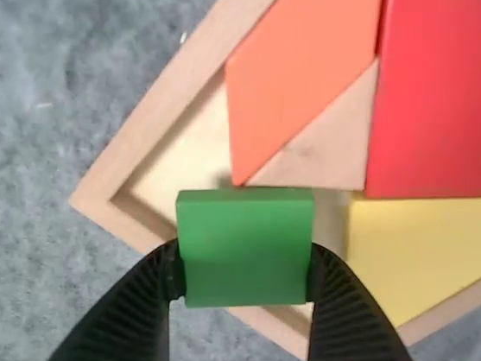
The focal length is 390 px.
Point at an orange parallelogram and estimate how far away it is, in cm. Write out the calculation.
Pixel: (299, 66)
Edges: (251, 31), (329, 104)
Span in the image = sqrt((329 - 251)^2 + (104 - 31)^2) = 107 px
Physical span ≈ 2.6 cm
Distance from the camera = focal length * physical span / span in the image = 390 * 2.6 / 107 = 9.5 cm
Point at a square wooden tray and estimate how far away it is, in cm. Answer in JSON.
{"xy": [161, 114], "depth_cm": 10.5}
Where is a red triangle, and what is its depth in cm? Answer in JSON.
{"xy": [446, 87], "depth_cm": 9.6}
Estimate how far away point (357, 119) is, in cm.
10.1
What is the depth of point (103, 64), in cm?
10.5
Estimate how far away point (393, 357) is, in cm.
8.0
